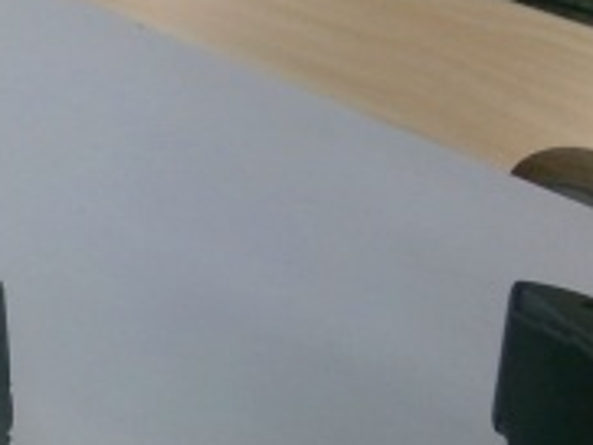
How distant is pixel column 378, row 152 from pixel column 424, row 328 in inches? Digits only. 2.3
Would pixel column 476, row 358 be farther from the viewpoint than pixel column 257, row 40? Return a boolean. False
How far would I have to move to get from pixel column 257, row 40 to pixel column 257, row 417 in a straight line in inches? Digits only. 6.3
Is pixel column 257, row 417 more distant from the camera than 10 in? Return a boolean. False
